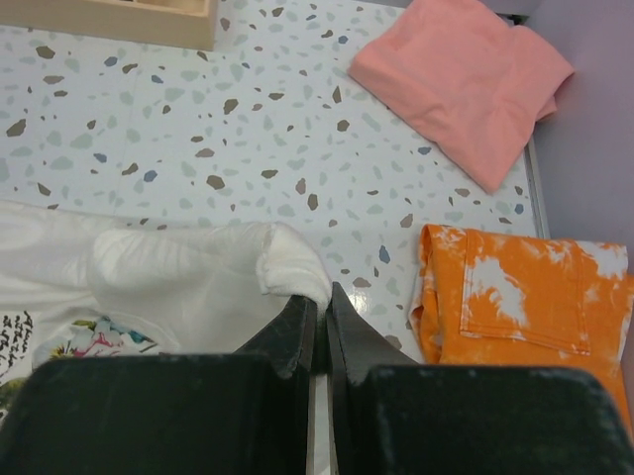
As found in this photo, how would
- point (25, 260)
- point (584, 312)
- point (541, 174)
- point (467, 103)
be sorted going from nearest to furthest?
point (25, 260) < point (584, 312) < point (467, 103) < point (541, 174)

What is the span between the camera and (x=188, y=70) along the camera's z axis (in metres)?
0.474

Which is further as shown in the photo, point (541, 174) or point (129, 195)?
point (541, 174)

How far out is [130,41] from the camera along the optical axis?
47.1cm

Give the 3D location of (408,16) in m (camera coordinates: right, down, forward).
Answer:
(0.115, -0.313, 0.531)

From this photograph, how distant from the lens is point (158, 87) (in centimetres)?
46.1

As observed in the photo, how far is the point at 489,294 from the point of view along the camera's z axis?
1.319ft

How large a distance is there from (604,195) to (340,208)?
0.324 meters

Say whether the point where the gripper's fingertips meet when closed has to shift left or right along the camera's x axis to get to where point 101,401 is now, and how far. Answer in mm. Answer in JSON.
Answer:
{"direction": "left", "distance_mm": 17}

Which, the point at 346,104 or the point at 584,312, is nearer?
the point at 584,312

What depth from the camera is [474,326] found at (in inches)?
15.38

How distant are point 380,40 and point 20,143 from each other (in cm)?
43.9

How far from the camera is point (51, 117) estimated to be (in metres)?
0.427

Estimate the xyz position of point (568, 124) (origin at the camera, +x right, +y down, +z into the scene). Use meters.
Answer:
(0.335, -0.165, 0.531)

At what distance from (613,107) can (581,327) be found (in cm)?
27.1

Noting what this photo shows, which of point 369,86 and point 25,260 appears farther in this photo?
point 369,86

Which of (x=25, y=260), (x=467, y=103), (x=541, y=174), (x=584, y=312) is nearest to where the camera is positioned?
(x=25, y=260)

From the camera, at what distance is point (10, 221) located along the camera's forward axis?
34.8 cm

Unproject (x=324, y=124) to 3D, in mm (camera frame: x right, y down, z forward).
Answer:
(-1, -149, 487)

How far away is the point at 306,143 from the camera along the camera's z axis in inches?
18.71

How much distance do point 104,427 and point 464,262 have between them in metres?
0.417

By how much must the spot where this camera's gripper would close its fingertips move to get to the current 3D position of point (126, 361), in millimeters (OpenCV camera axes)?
(-16, -7, -115)

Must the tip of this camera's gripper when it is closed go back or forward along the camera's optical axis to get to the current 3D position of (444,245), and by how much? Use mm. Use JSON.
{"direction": "forward", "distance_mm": 271}

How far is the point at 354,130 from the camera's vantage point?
49.3 cm

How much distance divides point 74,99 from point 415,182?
0.410 m

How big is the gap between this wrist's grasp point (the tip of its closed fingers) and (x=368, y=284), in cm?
29.6

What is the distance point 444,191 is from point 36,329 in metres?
0.460
